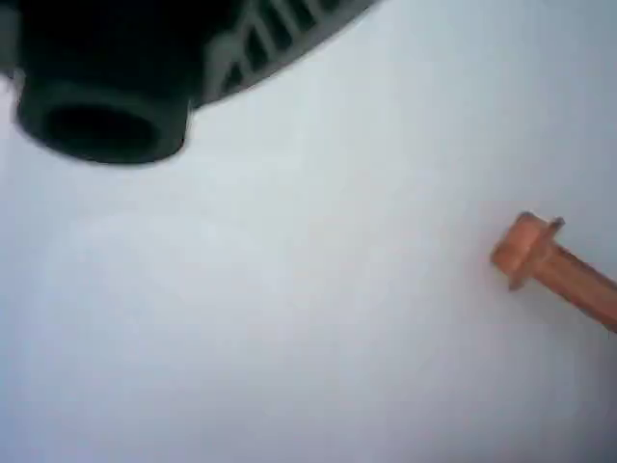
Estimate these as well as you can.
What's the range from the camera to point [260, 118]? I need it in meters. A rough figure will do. 0.23 meters
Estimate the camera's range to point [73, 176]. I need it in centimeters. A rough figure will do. 23 centimeters
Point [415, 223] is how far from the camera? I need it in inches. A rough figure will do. 9 inches
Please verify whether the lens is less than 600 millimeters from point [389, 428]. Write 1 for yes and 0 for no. 1
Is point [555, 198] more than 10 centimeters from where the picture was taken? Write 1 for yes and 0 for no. 1
